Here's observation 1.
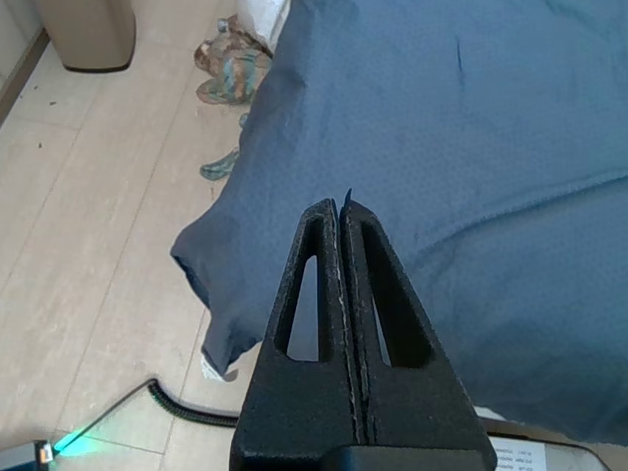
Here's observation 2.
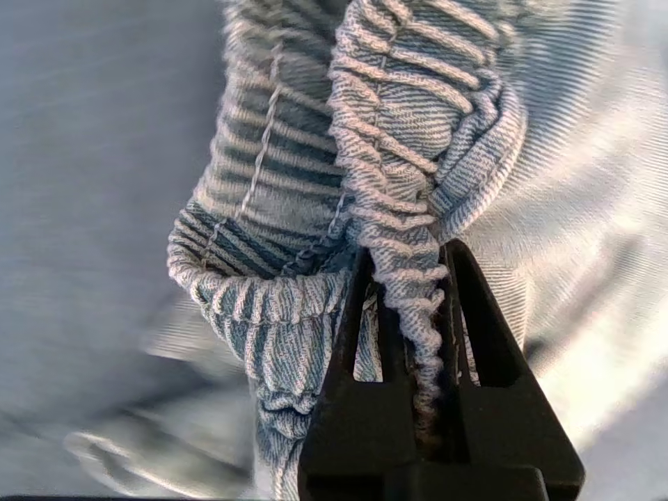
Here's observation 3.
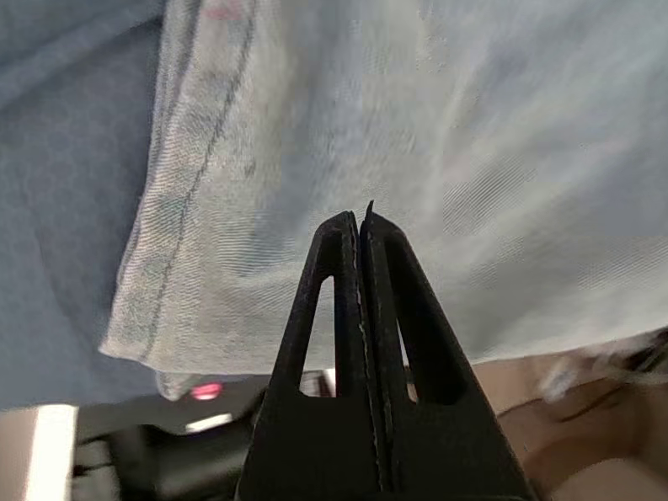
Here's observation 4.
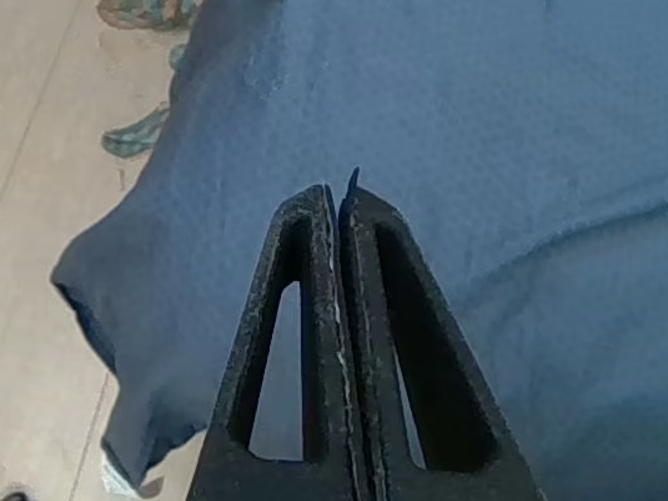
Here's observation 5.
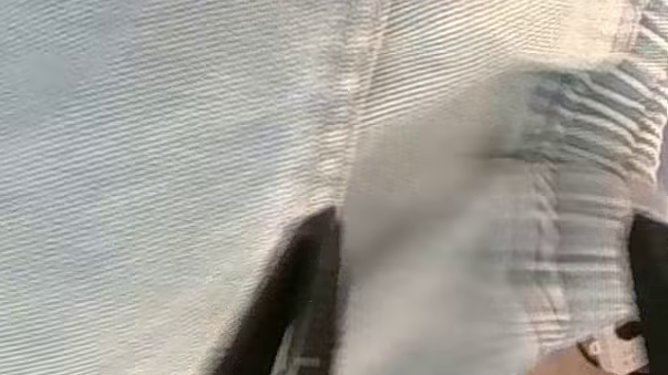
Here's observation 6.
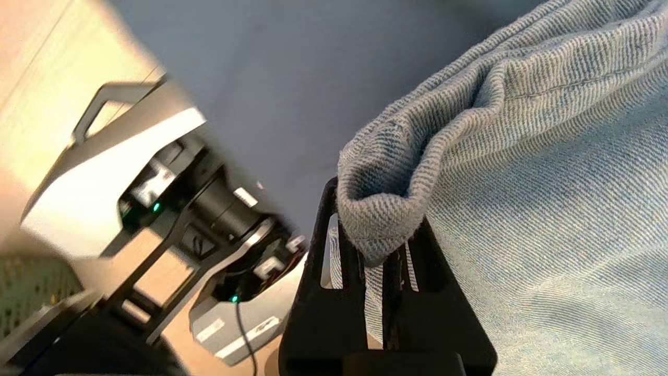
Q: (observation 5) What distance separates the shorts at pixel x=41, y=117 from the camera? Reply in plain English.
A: 17.5 centimeters, roughly.
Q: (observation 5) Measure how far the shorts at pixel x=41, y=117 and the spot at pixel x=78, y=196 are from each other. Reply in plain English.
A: Estimated: 2.0 centimeters.
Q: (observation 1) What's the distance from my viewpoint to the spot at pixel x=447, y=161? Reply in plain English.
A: It's roughly 43.4 centimeters from the lens.
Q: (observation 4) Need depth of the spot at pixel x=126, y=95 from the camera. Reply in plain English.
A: I'd estimate 105.3 centimeters.
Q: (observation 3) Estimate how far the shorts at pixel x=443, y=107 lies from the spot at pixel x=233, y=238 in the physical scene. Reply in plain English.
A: roughly 9.5 centimeters
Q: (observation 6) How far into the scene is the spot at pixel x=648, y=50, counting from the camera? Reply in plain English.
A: About 11.7 centimeters.
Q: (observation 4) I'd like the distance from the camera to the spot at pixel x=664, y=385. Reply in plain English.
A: The camera is 42.1 centimeters from the spot at pixel x=664, y=385.
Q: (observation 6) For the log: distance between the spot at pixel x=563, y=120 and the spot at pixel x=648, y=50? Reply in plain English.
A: The distance is about 3.4 centimeters.
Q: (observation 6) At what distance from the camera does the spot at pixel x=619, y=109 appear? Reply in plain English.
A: That's 12.8 centimeters.
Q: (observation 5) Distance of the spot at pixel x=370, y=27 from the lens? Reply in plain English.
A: 18.1 centimeters.
